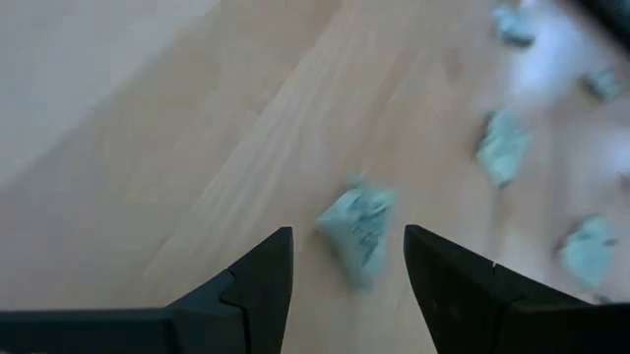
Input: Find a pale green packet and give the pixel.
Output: [356, 228]
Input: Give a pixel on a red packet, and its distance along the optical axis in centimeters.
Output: not in frame
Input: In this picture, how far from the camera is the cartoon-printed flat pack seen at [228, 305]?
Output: cartoon-printed flat pack not visible
